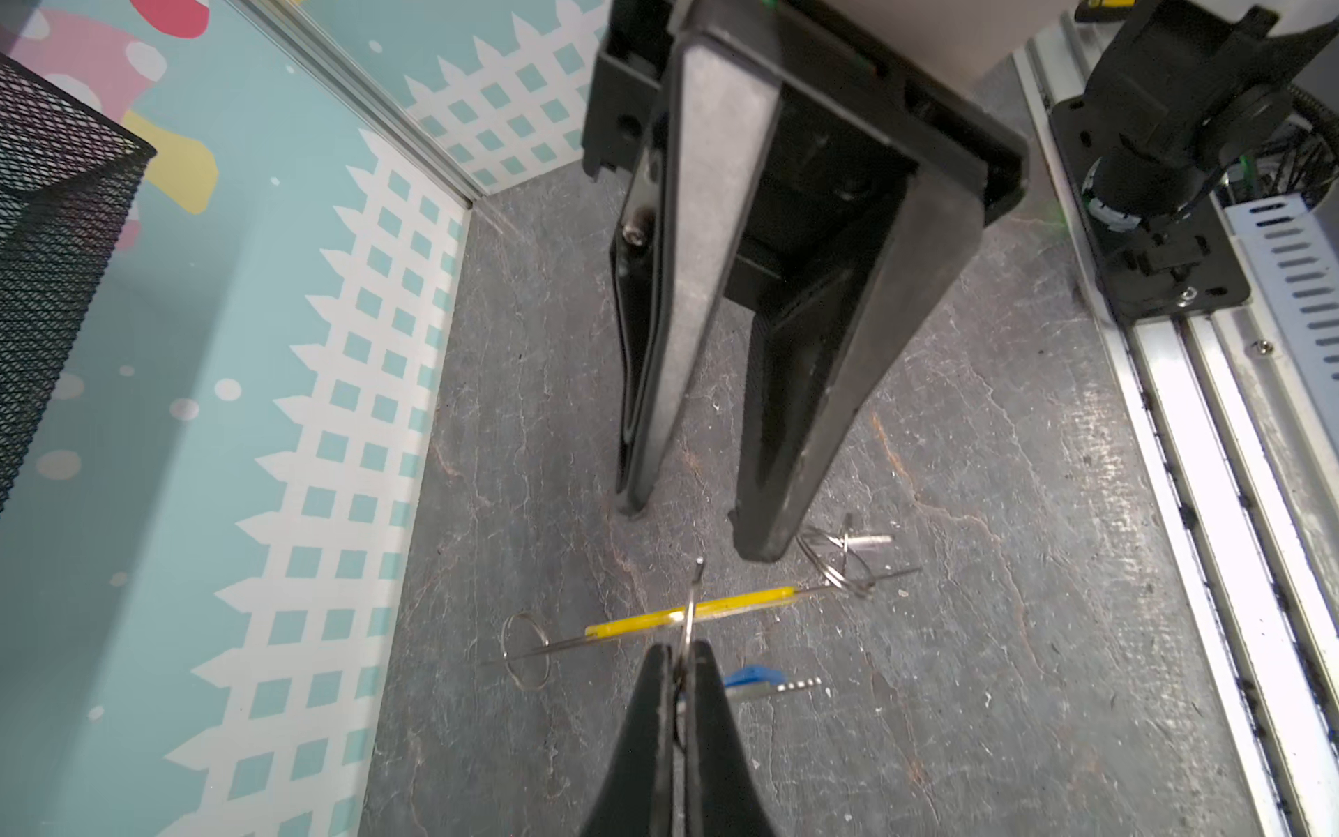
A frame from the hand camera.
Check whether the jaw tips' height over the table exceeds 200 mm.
Yes.
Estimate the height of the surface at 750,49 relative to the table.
Roughly 351 mm.
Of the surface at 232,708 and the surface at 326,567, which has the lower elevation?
The surface at 326,567.
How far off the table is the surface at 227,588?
Roughly 147 mm.
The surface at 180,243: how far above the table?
Roughly 263 mm.
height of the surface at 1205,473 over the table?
Roughly 0 mm.
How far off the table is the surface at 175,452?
Roughly 215 mm.
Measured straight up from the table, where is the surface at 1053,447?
Roughly 0 mm.
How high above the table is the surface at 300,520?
Roughly 101 mm.
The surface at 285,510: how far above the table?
Roughly 117 mm.
